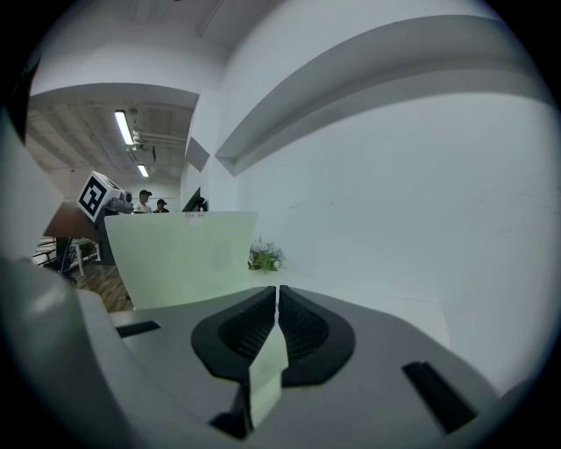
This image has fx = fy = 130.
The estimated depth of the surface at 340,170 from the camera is 39.3 cm.
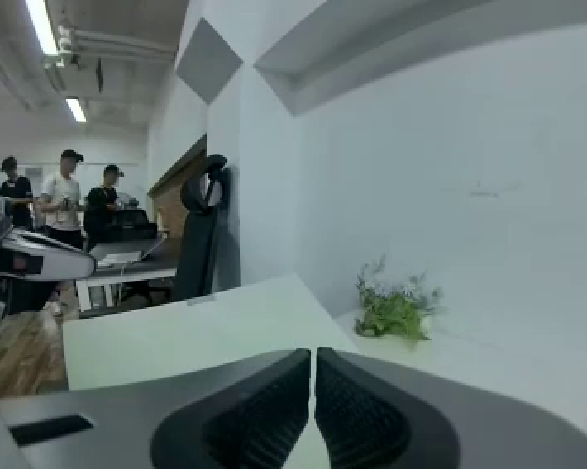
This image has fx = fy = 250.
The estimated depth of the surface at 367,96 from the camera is 55.3 cm.
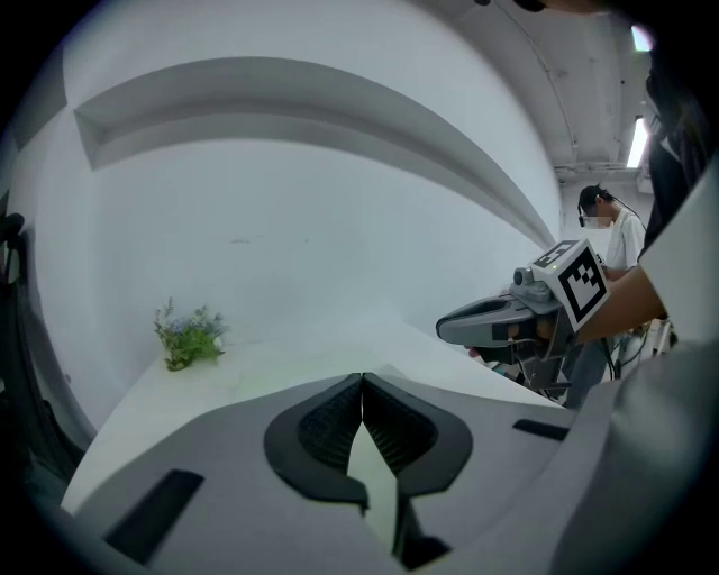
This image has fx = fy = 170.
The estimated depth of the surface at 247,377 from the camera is 30.3 cm.
